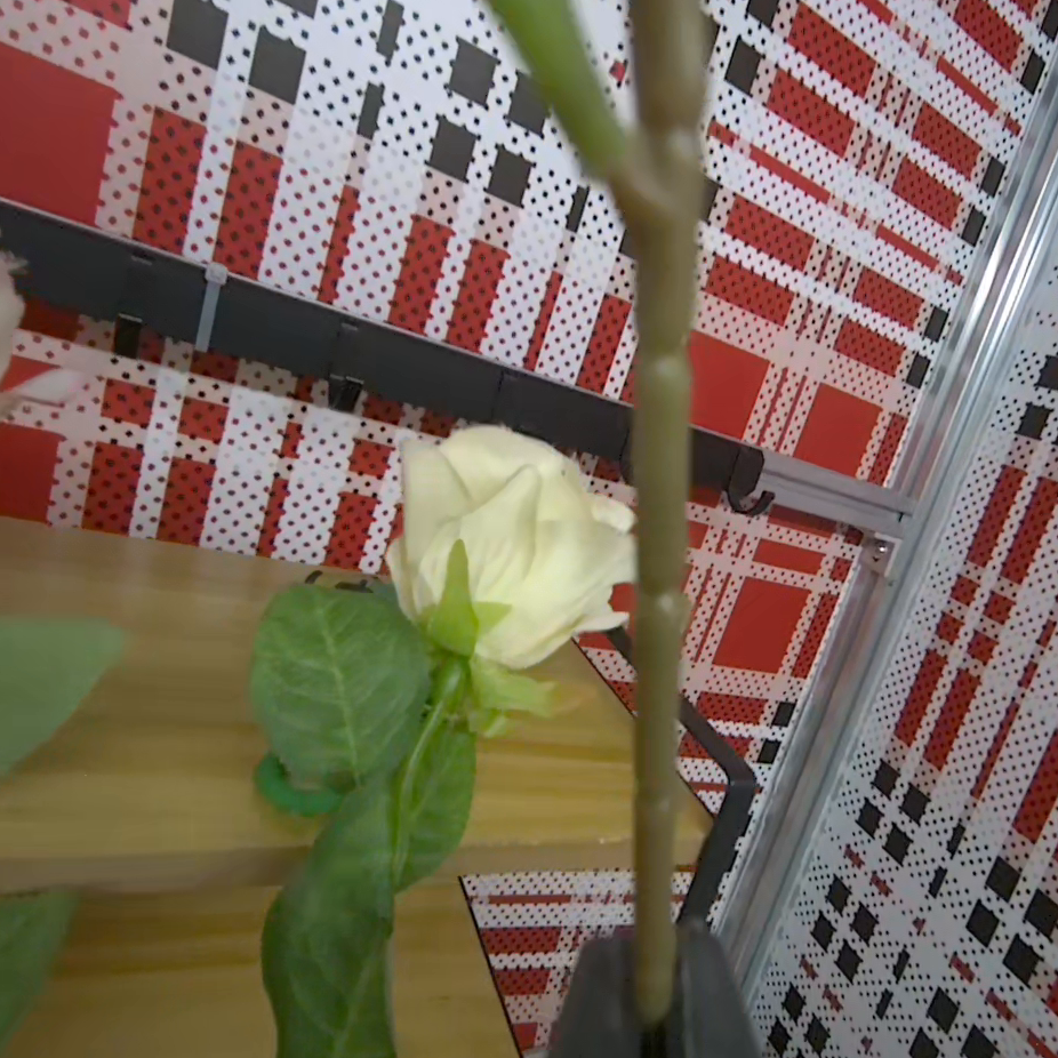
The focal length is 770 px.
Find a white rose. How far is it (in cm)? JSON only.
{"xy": [501, 497], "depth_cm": 21.3}
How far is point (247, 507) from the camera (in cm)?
40.1
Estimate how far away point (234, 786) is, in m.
0.214
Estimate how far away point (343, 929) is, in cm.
16.0
